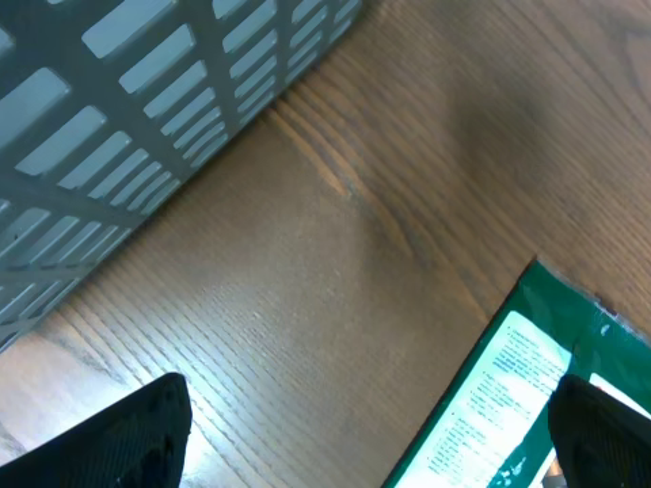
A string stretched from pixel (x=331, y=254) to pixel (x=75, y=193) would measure 16.6cm.
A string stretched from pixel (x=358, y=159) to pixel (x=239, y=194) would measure 8.4cm.
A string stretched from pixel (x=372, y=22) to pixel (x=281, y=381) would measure 26.0cm.
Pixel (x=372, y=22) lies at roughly 31.8cm from the camera.
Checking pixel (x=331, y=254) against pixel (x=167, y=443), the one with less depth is pixel (x=167, y=443).
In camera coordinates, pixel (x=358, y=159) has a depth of 30.6cm.
